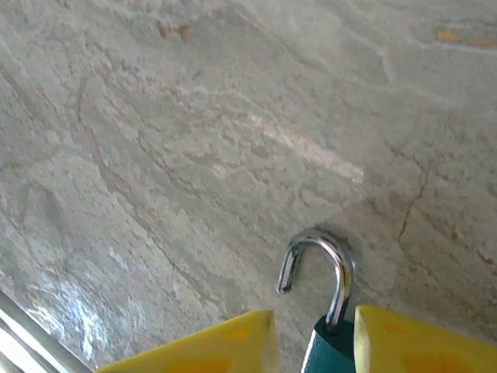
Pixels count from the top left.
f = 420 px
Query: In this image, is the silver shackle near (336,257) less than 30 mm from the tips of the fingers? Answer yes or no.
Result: Yes
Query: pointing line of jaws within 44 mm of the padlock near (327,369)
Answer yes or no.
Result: Yes
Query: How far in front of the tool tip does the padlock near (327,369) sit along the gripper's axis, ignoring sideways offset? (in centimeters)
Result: 0.6
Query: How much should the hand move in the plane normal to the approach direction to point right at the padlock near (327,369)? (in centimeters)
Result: 0.3 to the right; 2.0 down
